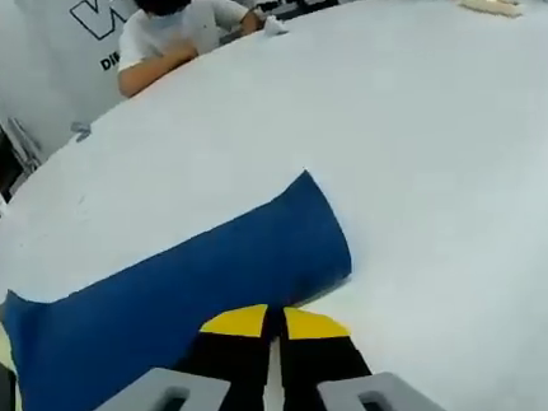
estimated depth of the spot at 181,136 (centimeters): 33
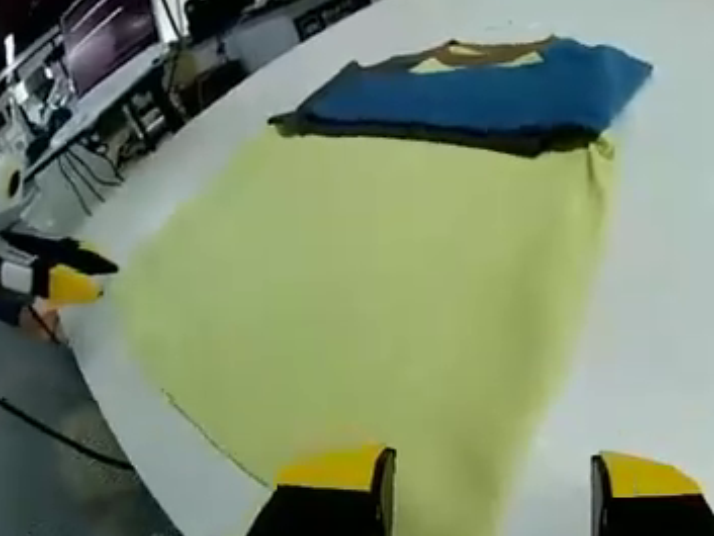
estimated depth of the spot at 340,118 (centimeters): 38
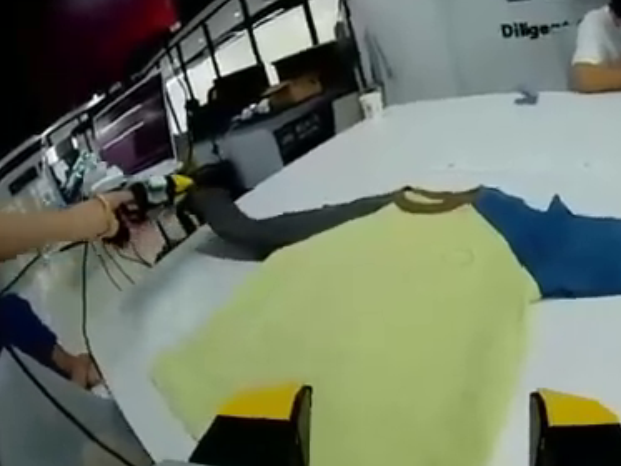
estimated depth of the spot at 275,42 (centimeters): 394
